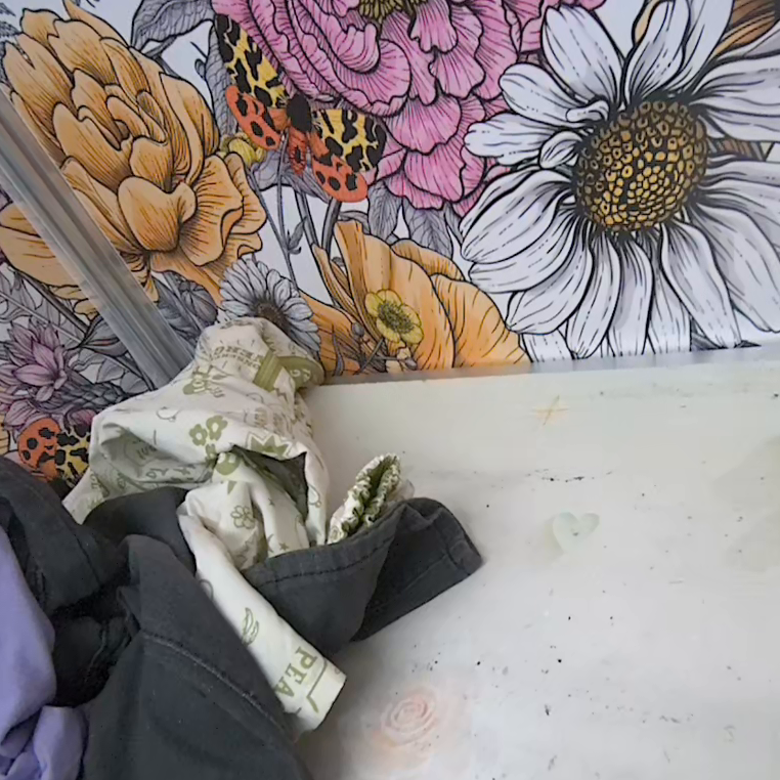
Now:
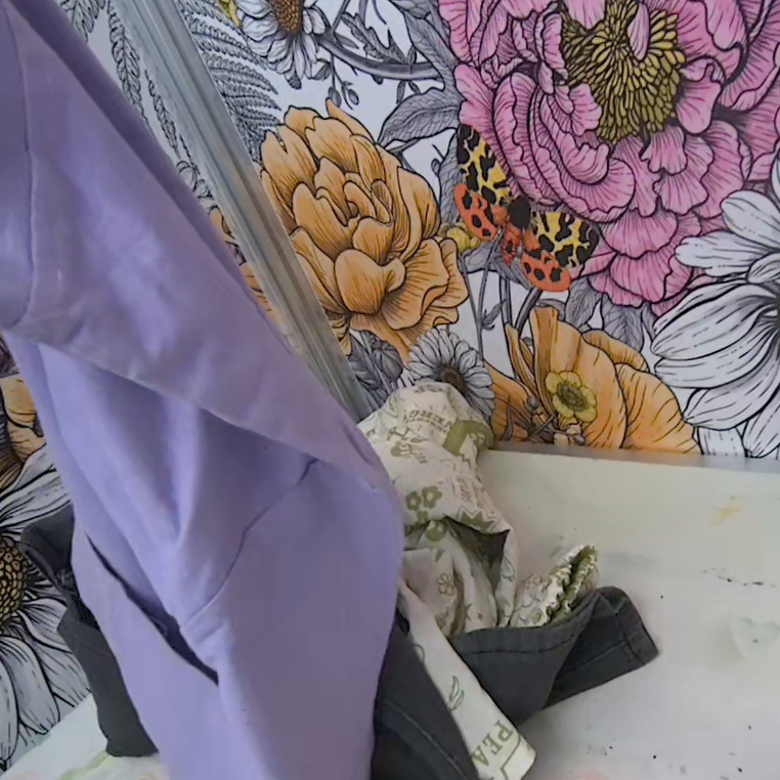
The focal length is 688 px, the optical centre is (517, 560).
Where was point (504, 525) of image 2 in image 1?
[300, 449]
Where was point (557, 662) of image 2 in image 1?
[367, 582]
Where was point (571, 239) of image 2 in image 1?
[358, 138]
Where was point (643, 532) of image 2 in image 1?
[470, 446]
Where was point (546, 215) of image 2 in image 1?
[327, 113]
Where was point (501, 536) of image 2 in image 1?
[298, 461]
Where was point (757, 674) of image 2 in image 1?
[577, 565]
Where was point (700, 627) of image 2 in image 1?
[524, 530]
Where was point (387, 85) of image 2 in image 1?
out of view
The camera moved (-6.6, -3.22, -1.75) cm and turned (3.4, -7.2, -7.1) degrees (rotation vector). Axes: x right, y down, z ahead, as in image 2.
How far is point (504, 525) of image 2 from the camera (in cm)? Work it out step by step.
Same point in image 1: (300, 449)
Lens distortion: small
With the camera's turn undone = (300, 449) rotated by (-3.4, 7.2, 7.1) degrees = (405, 473)
Parallax in x = 405 - 504 = -99 px
Pixels from centre = 405 - 517 = -112 px
Depth = (focal length * move right - pixels from centre * move ahead) / parallax = (688 * (-6.6) - (-112) * (-1.75)) / (-99) = (-4540.8 - 196) / (-99) = -4736.8 / (-99) = 47.8 cm
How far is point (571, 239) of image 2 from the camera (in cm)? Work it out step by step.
Same point in image 1: (358, 138)
Lens distortion: small, but non-square pixels can throw off triangulation
Depth ≈ 60.9 cm
